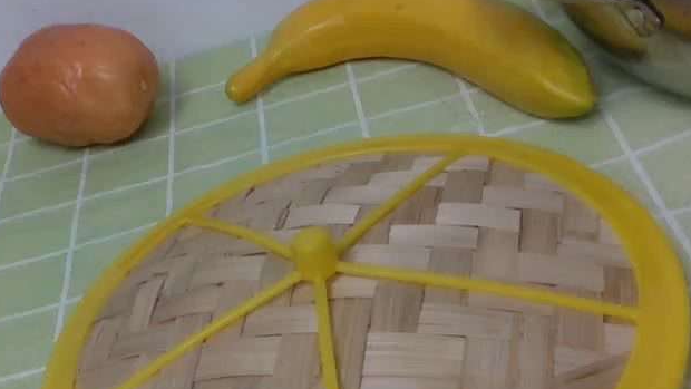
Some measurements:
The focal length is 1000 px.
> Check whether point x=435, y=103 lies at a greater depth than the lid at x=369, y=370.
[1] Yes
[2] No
[1]
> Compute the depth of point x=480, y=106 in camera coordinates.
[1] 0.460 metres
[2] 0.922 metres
[1]
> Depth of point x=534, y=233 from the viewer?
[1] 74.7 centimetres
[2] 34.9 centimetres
[2]
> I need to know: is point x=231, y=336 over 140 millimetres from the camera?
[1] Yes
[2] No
[1]
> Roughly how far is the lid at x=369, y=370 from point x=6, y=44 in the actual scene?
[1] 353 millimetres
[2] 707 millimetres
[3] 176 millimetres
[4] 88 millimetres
[1]
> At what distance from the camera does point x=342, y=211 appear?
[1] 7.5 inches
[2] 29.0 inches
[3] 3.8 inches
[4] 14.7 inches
[4]
